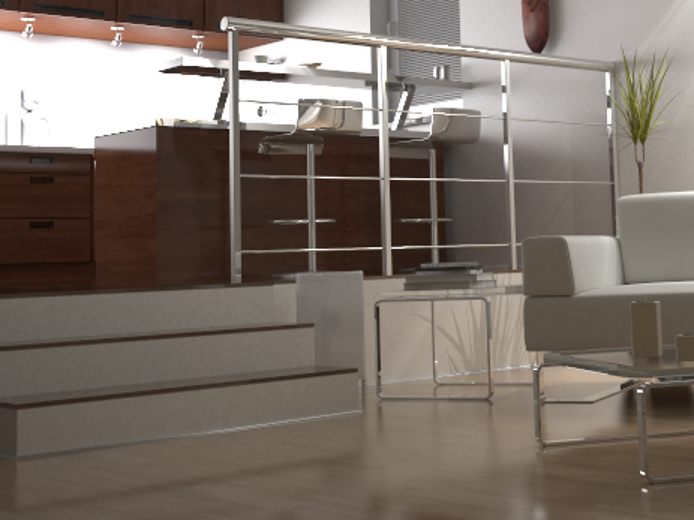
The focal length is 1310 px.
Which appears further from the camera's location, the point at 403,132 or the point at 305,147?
the point at 403,132

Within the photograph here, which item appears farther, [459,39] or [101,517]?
[459,39]

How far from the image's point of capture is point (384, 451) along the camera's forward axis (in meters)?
3.66

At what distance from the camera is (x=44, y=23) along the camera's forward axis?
27.0ft

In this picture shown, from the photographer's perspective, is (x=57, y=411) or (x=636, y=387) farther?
(x=636, y=387)

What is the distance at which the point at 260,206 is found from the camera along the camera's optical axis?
22.4 ft

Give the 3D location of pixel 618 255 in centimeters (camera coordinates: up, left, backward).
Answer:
(1, -104, -497)

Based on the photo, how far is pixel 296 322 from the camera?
4.90 meters

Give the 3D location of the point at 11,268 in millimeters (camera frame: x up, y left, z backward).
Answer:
(-30, 1900, -7868)

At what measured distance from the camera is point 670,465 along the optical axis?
3.18 metres

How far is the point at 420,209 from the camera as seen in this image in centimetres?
748

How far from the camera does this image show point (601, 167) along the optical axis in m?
6.72

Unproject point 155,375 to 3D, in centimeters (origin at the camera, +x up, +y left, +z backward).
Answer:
(-36, 61, -445)

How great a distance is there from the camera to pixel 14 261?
25.7ft

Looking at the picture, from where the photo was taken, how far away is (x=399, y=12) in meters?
8.23

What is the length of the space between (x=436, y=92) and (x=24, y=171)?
243cm

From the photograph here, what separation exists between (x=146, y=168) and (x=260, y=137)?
2.04 feet

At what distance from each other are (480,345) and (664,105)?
1.54m

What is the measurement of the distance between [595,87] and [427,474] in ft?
12.9

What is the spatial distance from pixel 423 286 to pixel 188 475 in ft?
5.85

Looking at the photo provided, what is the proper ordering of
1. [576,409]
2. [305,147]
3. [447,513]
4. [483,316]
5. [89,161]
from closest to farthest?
[447,513] → [576,409] → [483,316] → [305,147] → [89,161]

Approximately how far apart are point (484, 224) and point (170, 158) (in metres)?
1.90

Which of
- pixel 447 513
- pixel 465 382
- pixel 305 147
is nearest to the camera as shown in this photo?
pixel 447 513
